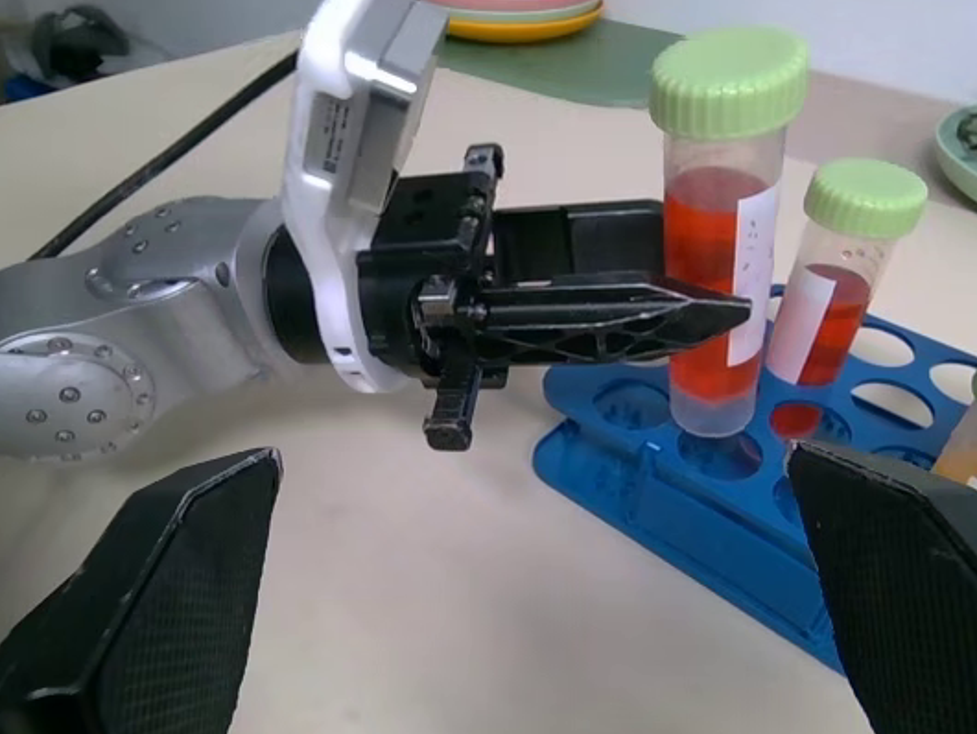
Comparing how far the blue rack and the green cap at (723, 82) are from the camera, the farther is the blue rack.
